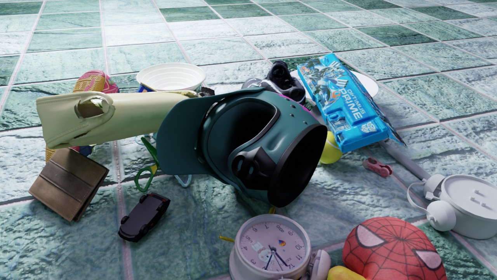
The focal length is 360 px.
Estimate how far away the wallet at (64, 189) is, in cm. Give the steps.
Endpoints: (87, 157), (53, 210)
Real size ≈ 10.5 cm
Size in the image = sqrt((87 - 53)^2 + (210 - 157)^2) = 63 px
Depth = focal length * real size / size in the image = 360 * 10.5 / 63 = 60.0 cm
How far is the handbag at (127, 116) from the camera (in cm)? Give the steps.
Endpoints: (38, 115), (199, 96)
Real size ≈ 27.1 cm
Size in the image = sqrt((199 - 38)^2 + (115 - 96)^2) = 162 px
Depth = focal length * real size / size in the image = 360 * 27.1 / 162 = 60.2 cm
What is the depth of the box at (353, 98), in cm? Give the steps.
Endpoints: (297, 66), (405, 145)
Real size ≈ 27.4 cm
Size in the image = sqrt((405 - 297)^2 + (145 - 66)^2) = 134 px
Depth = focal length * real size / size in the image = 360 * 27.4 / 134 = 73.6 cm
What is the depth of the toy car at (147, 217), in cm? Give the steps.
Endpoints: (161, 195), (123, 239)
Real size ≈ 9.0 cm
Size in the image = sqrt((161 - 123)^2 + (239 - 195)^2) = 58 px
Depth = focal length * real size / size in the image = 360 * 9.0 / 58 = 55.9 cm
